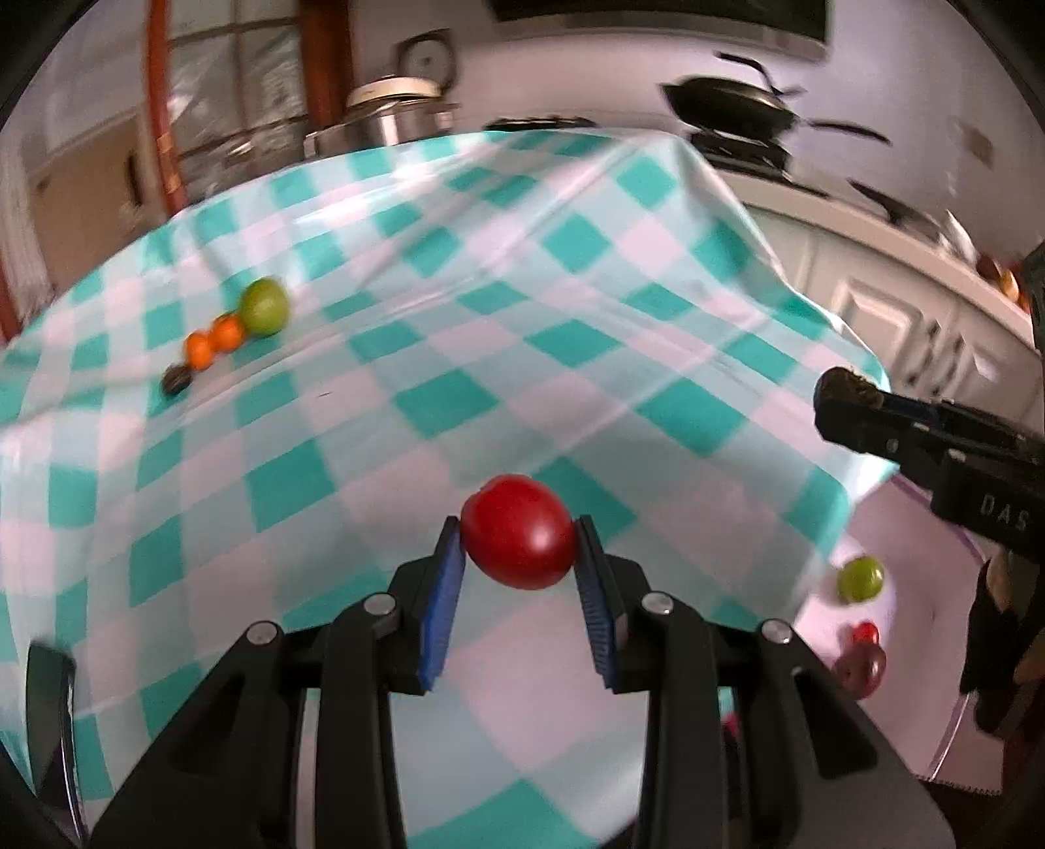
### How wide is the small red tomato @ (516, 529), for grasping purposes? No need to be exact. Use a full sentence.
The breadth of the small red tomato @ (516, 529) is about 0.03 m.

